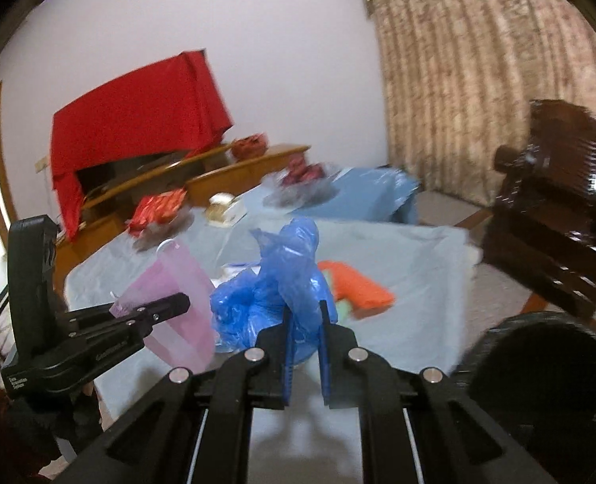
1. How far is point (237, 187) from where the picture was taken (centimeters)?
141.7 centimetres.
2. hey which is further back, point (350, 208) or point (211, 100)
Point (211, 100).
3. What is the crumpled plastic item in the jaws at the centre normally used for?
Carrying or holding things
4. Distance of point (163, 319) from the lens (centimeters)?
16.5 centimetres.
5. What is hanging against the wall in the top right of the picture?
A patterned curtain
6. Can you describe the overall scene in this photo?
A black gripper reaches over a table with a pale covering, holding a crumpled blue plastic bag. A second gripper on the left holds a pinkish translucent item. Behind them are a red cloth draped over something, wooden furniture, and a patterned curtain.
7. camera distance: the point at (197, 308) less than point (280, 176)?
Yes.
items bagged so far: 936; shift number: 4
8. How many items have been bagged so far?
936 items
